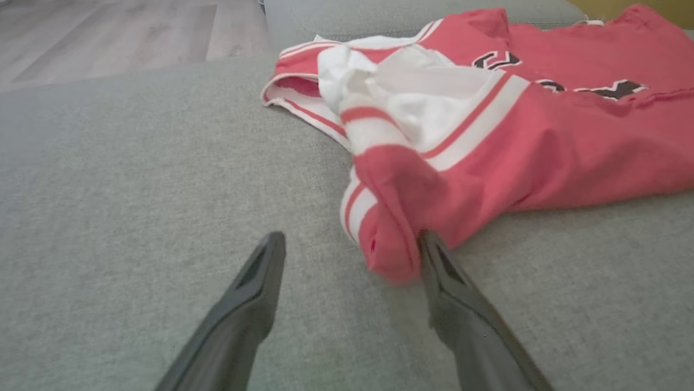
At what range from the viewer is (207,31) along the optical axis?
159.1 cm

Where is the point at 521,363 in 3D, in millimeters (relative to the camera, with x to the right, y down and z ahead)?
(33, 32, 60)

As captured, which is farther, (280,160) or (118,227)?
(280,160)

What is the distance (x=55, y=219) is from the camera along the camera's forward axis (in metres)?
0.15

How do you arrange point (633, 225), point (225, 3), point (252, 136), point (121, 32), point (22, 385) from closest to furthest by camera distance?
1. point (22, 385)
2. point (633, 225)
3. point (252, 136)
4. point (121, 32)
5. point (225, 3)

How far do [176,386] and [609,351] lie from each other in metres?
0.13

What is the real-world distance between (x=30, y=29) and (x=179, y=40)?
951 mm

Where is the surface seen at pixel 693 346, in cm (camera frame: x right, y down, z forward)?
(12.3, 5.3, 10.8)

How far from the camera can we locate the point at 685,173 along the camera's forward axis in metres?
0.15

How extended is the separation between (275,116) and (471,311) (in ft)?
0.57

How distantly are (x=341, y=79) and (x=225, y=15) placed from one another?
1.96 metres

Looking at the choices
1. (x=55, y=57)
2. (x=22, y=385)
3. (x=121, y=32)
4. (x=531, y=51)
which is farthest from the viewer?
(x=121, y=32)

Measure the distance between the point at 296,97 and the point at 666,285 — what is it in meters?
0.21

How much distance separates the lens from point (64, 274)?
0.422 feet

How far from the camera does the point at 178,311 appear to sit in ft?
0.39

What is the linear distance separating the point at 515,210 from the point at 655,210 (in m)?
0.07

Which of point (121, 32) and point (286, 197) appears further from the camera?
point (121, 32)

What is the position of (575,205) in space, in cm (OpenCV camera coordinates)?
(10.4, 0.4, 15.0)

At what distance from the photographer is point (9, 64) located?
53.71 inches

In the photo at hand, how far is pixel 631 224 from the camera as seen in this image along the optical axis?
0.14 m

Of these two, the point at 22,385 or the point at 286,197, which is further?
the point at 286,197

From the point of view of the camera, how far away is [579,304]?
0.389ft

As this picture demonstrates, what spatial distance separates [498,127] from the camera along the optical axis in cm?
15.4
